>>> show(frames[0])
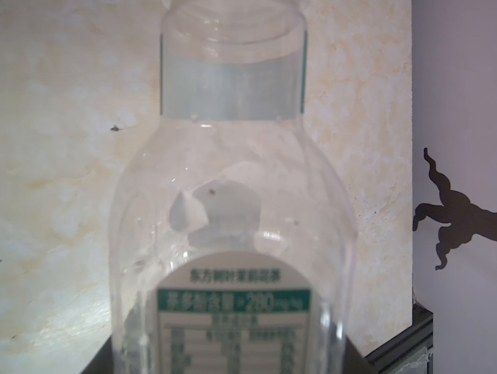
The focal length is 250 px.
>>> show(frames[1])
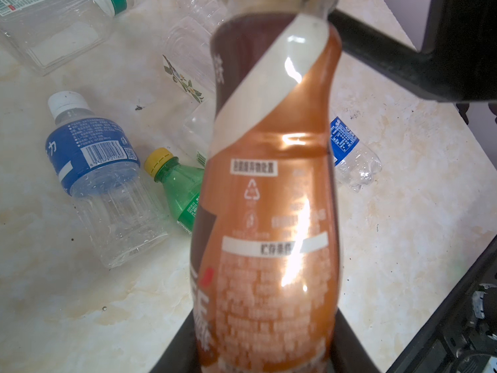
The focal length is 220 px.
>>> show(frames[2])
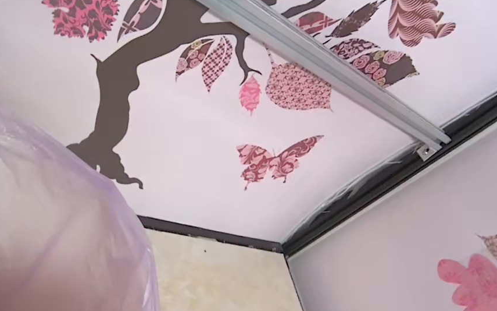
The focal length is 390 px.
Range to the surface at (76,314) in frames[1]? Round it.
About 22 cm
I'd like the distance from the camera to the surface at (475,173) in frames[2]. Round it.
About 84 cm
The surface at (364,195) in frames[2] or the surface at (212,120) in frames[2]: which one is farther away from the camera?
The surface at (364,195) in frames[2]
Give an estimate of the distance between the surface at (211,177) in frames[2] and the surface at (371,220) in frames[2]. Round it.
About 41 cm
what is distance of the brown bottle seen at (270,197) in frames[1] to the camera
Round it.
About 5 cm
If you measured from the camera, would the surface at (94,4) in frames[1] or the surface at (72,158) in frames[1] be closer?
The surface at (72,158) in frames[1]
